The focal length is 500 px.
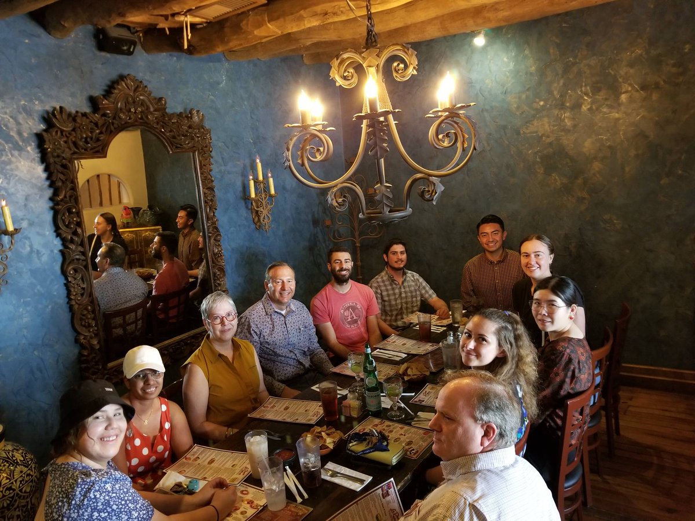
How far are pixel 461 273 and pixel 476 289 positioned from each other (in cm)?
80

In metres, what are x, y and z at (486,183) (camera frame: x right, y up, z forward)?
(1.37, 0.75, 4.92)

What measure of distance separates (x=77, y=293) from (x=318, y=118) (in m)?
2.01

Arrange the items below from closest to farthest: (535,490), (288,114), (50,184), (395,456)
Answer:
(535,490) → (395,456) → (50,184) → (288,114)

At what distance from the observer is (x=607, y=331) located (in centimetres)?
300

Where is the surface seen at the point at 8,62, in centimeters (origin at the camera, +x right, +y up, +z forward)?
(-196, 115, 290)

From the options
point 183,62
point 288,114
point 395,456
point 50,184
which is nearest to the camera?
point 395,456

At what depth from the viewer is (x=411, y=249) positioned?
552cm

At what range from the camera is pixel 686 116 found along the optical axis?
4.00m

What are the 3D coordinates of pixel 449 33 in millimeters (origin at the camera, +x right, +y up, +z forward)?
(871, 1949, 4293)

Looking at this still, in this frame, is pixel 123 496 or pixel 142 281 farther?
pixel 142 281

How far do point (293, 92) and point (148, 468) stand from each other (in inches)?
152

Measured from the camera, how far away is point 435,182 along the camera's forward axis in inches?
87.9

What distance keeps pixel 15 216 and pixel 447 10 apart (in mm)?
3074

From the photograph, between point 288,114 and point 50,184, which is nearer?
point 50,184

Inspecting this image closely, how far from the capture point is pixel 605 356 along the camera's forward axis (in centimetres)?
283

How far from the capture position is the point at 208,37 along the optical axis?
12.1 feet

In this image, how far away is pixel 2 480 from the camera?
7.25 ft

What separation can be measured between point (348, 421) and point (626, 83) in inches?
145

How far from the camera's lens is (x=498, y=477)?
4.88 ft

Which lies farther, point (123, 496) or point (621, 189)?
point (621, 189)

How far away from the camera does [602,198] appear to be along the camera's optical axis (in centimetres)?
441

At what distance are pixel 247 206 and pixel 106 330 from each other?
1.68 metres
